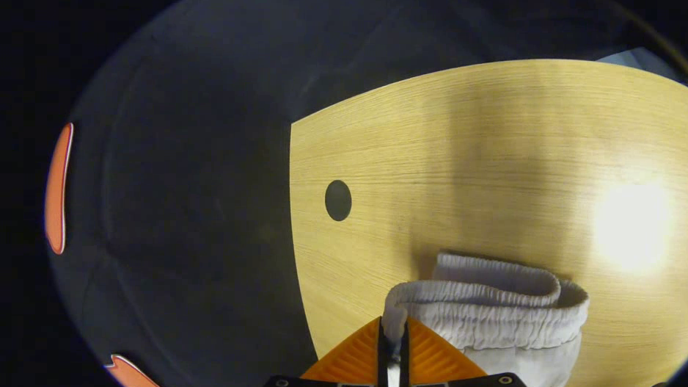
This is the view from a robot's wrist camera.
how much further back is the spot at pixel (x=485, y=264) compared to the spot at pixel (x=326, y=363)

7.2 centimetres

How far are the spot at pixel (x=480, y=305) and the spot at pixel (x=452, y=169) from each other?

13.0 centimetres

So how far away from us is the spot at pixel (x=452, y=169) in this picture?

18.9 centimetres

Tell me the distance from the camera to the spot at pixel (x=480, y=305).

12.0 centimetres

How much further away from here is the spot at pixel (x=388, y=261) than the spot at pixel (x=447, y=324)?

12.0 centimetres

